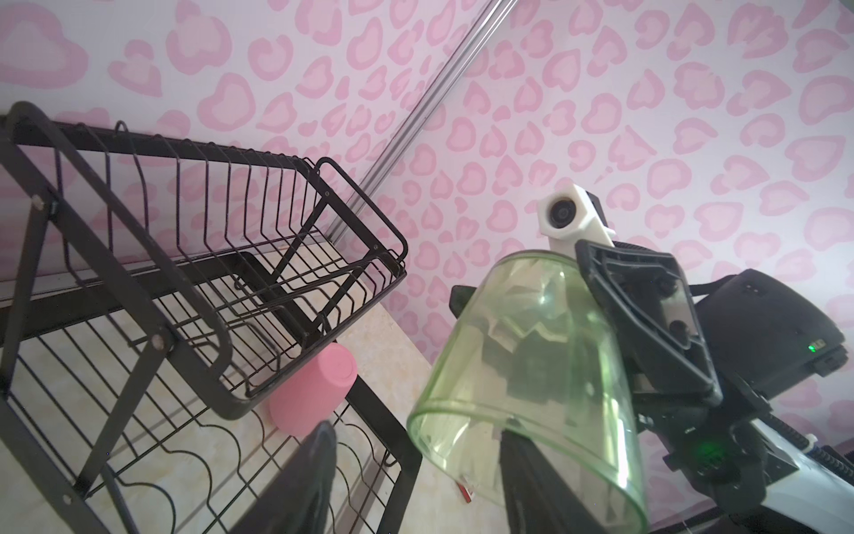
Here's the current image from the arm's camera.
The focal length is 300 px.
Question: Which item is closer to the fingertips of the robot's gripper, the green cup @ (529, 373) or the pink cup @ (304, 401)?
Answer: green cup

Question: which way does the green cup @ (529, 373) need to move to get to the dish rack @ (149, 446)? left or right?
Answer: left

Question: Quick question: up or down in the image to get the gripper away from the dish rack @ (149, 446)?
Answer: up

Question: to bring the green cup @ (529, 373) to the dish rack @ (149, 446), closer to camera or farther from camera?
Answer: farther

